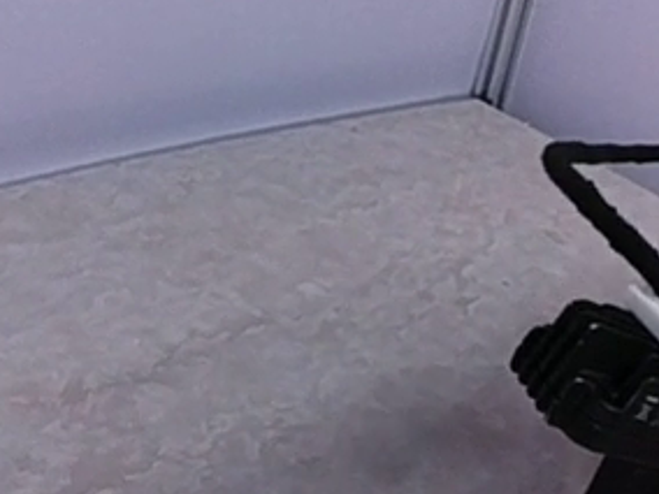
- How far away does the surface at (565, 420) sit from the point where this was shot, in meters? No need to be exact.
- approximately 0.17 m
- Camera-to-surface at (363, 100) range, in meters? No need to be exact.
- approximately 0.81 m
- What's the range from the camera to the surface at (414, 430), in meters? No need to be exact.
- approximately 0.41 m
